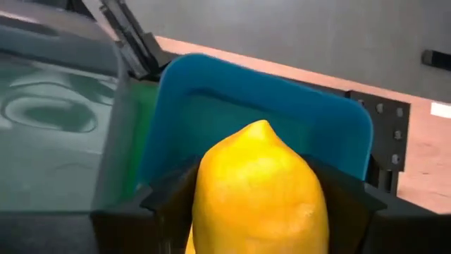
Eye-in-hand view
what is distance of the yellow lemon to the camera 2.8in.
